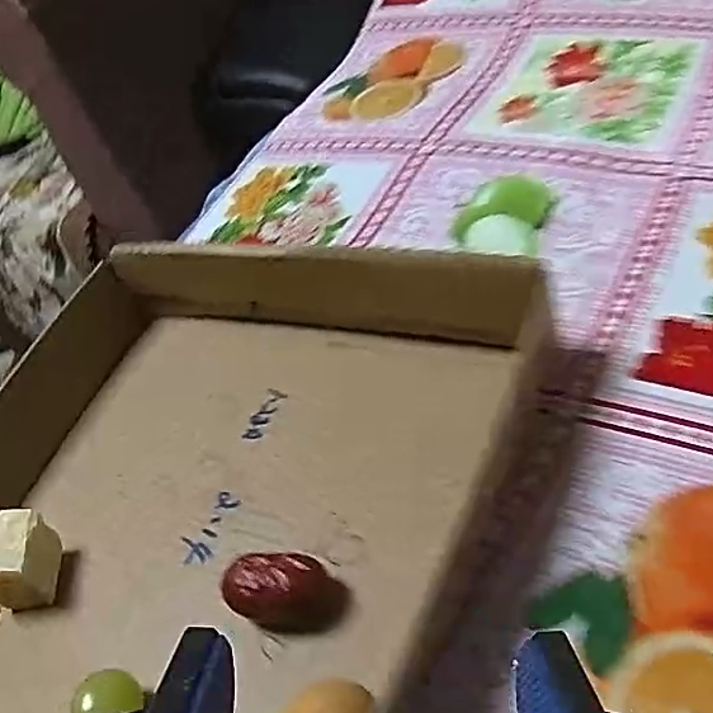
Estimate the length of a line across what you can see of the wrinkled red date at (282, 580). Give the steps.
Real span: about 2.2 cm
Edges: (282, 552), (282, 631)
Span in pixels = 631 - 552 = 79 px
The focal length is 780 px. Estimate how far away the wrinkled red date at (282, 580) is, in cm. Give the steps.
Depth = focal length * real span / span in pixels = 780 * 2.2 / 79 = 21.7 cm
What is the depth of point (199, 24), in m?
1.259
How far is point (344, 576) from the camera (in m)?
0.225
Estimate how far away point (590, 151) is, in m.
0.306
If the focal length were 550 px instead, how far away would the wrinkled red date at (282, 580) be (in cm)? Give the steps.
Depth = focal length * real span / span in pixels = 550 * 2.2 / 79 = 15.3 cm
